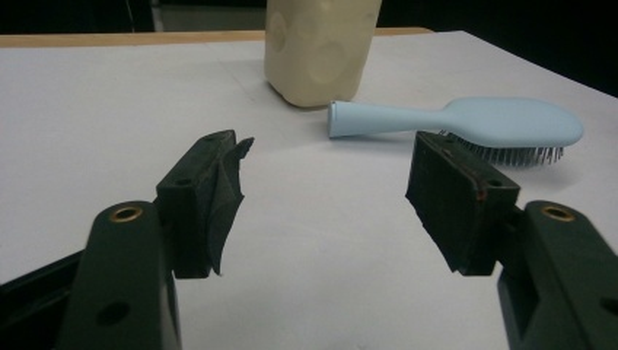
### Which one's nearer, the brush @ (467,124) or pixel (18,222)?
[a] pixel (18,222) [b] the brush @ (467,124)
[a]

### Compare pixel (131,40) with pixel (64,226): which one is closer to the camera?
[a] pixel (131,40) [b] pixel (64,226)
[b]

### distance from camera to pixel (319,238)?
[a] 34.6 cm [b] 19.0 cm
[b]

